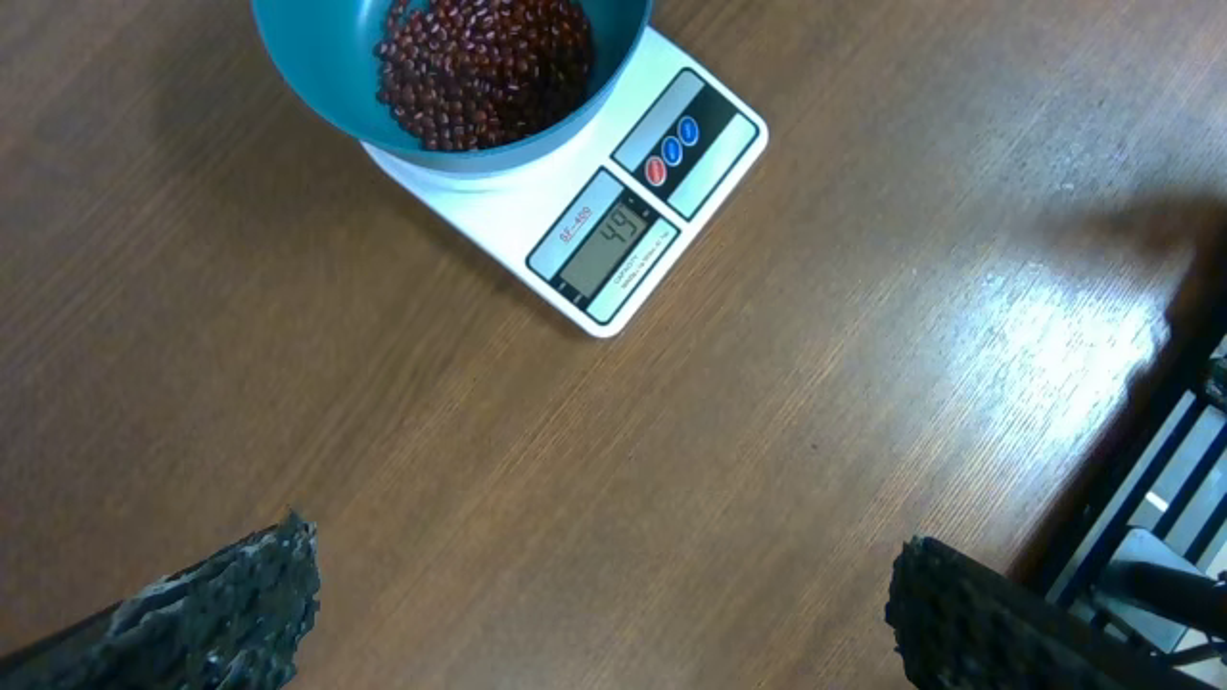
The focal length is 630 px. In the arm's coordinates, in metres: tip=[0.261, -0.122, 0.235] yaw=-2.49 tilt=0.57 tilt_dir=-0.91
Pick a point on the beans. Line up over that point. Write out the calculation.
Beans: at (480, 68)
Going straight down, the gripper lands at: (614, 461)
Gap right in the image ≈ -0.069 m
Gap up in the image ≈ 0.197 m
Image right, in the arm's axes = (cos(yaw), sin(yaw)) = (cos(-2.49), sin(-2.49)) = (-0.795, -0.606)
Image up, in the arm's axes = (-sin(yaw), cos(yaw)) = (0.606, -0.795)
Move = gap right × image right + gap up × image up = -0.069 × (-0.795, -0.606) + 0.197 × (0.606, -0.795) = (0.174, -0.115) m
Goal = tip + move = (0.261, -0.122) + (0.174, -0.115) = (0.435, -0.237) m
Length of the move = √(0.174² + (-0.115)²) = 0.209 m
Already lined up (within 0.02 m)? 0.209 ≥ 0.02, so no
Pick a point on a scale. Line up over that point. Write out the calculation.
Scale: at (633, 221)
Going straight down, the gripper lands at: (614, 461)
Gap right in the image ≈ 0.010 m
Gap up in the image ≈ 0.128 m
Image right, in the arm's axes = (cos(yaw), sin(yaw)) = (cos(-2.49), sin(-2.49)) = (-0.795, -0.606)
Image up, in the arm's axes = (-sin(yaw), cos(yaw)) = (0.606, -0.795)
Move = gap right × image right + gap up × image up = 0.010 × (-0.795, -0.606) + 0.128 × (0.606, -0.795) = (0.070, -0.108) m
Goal = tip + move = (0.261, -0.122) + (0.070, -0.108) = (0.331, -0.230) m
Length of the move = √(0.070² + (-0.108)²) = 0.129 m
Already lined up (within 0.02 m)? 0.129 ≥ 0.02, so no
